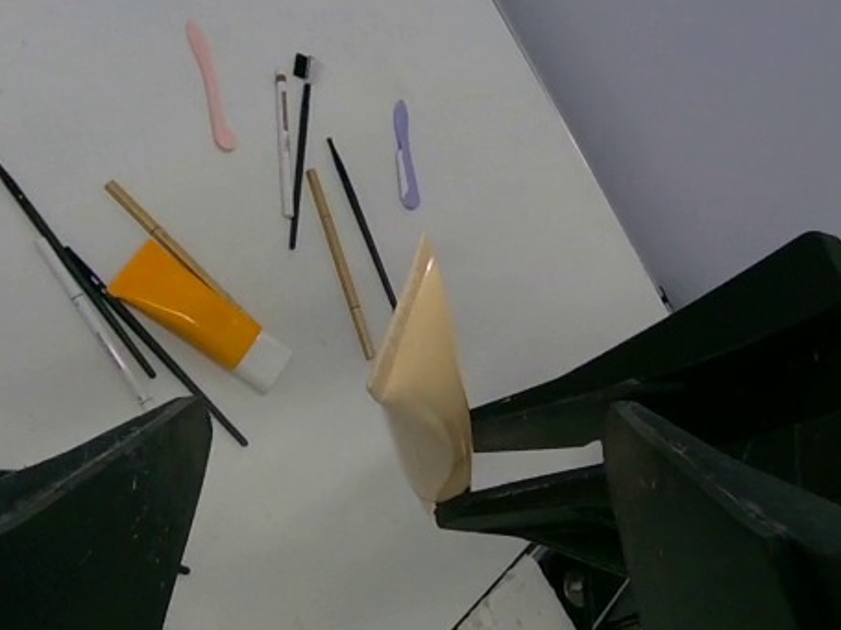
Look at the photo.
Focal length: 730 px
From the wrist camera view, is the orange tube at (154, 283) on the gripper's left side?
yep

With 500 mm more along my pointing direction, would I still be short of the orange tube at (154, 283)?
nope

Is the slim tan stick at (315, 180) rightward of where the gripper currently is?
nope

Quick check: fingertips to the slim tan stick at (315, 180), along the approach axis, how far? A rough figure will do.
approx. 35 cm

